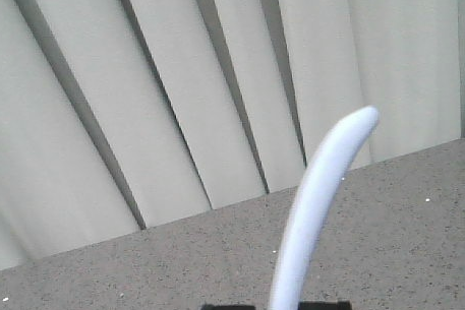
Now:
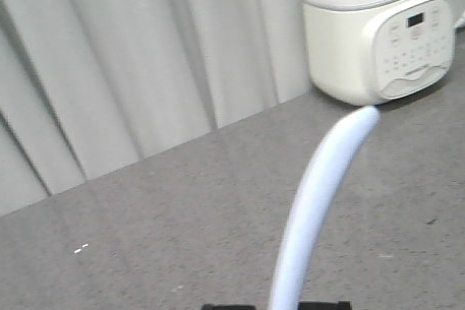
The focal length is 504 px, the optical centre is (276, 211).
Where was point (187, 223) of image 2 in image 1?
[463, 268]
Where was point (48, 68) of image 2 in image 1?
[306, 47]
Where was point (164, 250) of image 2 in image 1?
[438, 304]
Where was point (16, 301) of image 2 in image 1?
out of view
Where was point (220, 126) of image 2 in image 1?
out of view
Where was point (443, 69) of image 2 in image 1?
out of view
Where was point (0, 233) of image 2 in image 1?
[218, 231]
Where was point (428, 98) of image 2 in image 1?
out of view
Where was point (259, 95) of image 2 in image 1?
out of view
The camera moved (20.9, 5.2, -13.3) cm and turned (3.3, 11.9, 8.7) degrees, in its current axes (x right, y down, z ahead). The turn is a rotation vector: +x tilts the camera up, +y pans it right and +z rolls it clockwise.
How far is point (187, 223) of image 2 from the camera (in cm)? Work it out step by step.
Match in image 1: (463, 268)
Lens distortion: small
Without the rotation = (463, 268) rotated by (-3.3, -11.9, -8.7) degrees = (360, 274)
Shift in x = 360 - 187 = 173 px
Pixels from centre = 360 - 276 = 84 px
Depth = (focal length * move right - pixels from centre * move ahead) / shift = (504 * 20.9 - 84 * (-13.3)) / 173 = (10533.6 - (-1117.2)) / 173 = 11650.8 / 173 = 67.3 cm
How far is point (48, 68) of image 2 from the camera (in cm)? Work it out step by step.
Match in image 1: (306, 47)
Lens distortion: small
Without the rotation = (306, 47) rotated by (-3.3, -11.9, -8.7) degrees = (178, 82)
Shift in x = 178 - 48 = 130 px
Pixels from centre = 178 - 276 = -98 px
Depth = (focal length * move right - pixels from centre * move ahead) / shift = (504 * 20.9 - (-98) * (-13.3)) / 130 = (10533.6 - 1303.4) / 130 = 9230.2 / 130 = 71.0 cm
